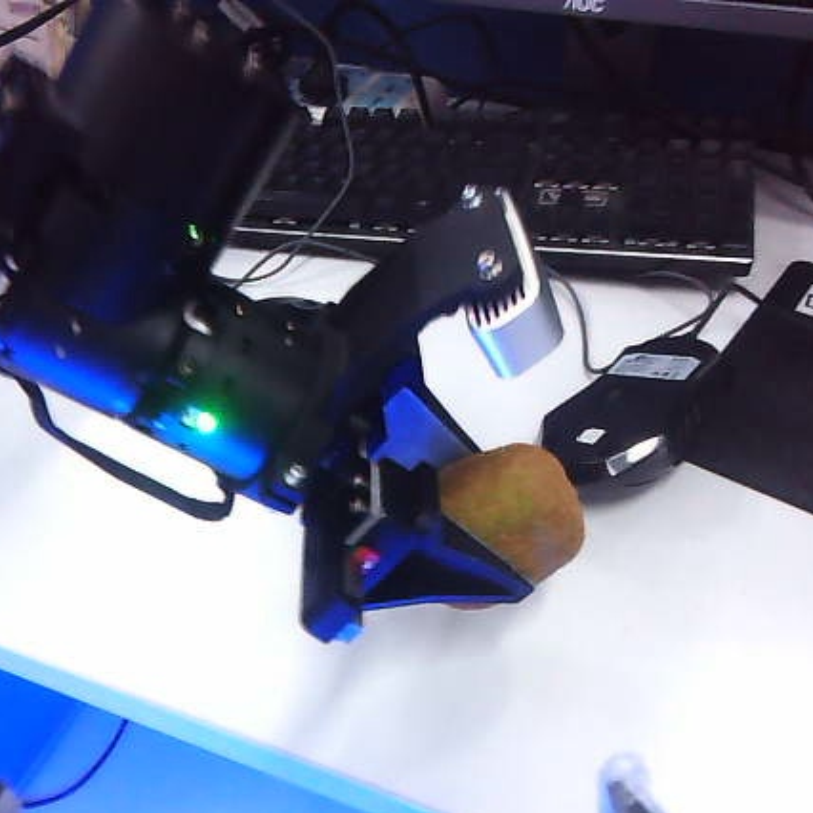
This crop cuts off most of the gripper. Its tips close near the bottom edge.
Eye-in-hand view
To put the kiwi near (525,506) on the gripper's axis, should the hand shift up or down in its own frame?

down

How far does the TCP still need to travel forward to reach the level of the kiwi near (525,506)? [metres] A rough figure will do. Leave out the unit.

0.21

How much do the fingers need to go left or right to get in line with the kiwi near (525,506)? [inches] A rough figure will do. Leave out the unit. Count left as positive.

-2

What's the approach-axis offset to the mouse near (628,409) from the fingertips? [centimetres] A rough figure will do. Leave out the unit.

31

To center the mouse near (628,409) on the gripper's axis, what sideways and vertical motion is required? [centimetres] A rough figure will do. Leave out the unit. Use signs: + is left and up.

(-12, -12)

